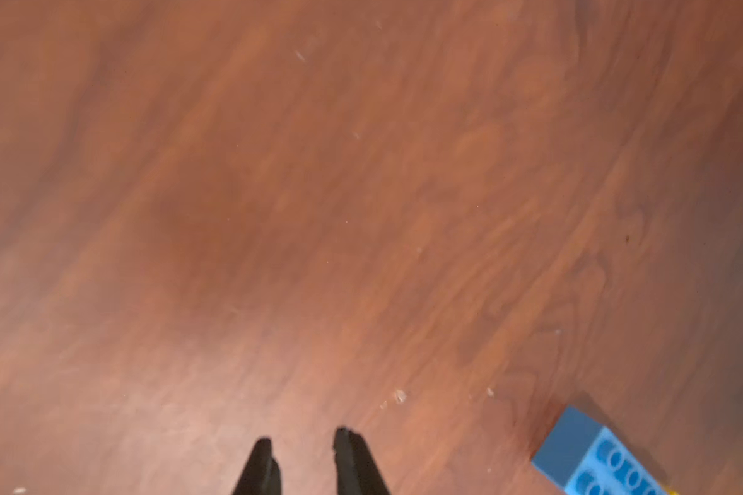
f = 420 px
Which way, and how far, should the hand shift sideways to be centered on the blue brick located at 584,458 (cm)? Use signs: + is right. 11.3
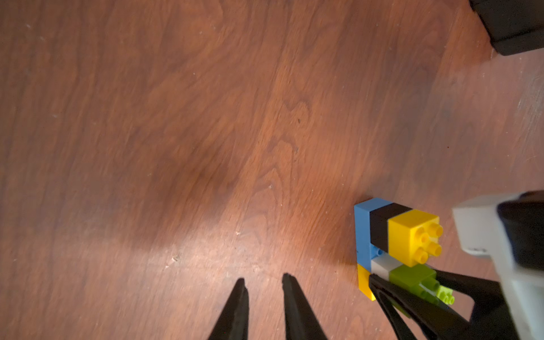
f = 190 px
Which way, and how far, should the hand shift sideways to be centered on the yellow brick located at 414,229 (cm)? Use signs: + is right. 11.4
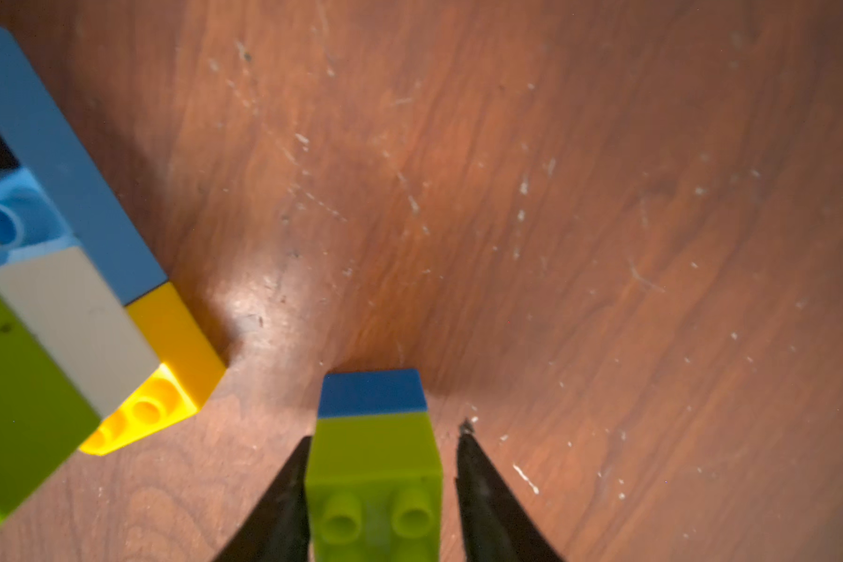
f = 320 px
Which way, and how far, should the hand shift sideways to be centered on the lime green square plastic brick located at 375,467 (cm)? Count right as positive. -0.5
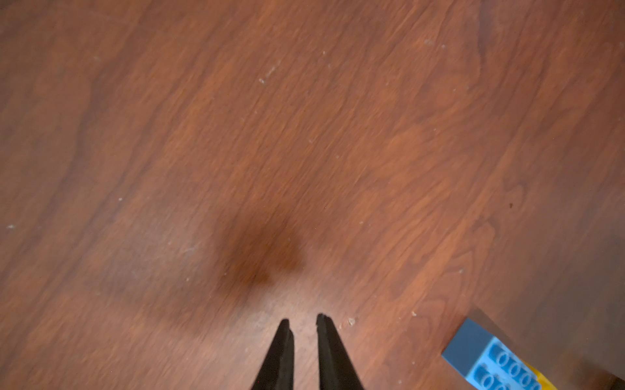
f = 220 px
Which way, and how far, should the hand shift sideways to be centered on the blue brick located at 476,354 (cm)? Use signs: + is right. 10.6
